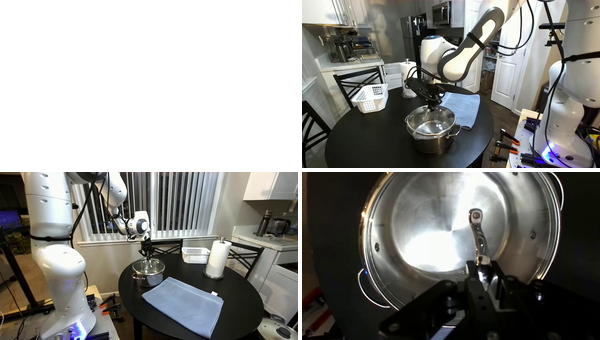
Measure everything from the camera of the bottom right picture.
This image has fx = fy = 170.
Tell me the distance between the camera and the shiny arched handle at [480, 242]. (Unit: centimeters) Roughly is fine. Along the camera's viewing axis, the shiny arched handle at [480, 242] is 17 centimeters out.
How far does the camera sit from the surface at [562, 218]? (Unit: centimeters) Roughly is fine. Judging by eye, the surface at [562, 218] is 37 centimeters from the camera.
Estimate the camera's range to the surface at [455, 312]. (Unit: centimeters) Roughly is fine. Measured from the camera, the surface at [455, 312] is 13 centimeters away.
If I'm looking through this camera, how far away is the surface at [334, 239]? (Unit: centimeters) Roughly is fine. The depth at the surface at [334, 239] is 30 centimeters.
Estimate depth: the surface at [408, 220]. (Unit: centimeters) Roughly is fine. The surface at [408, 220] has a depth from the camera of 30 centimeters.
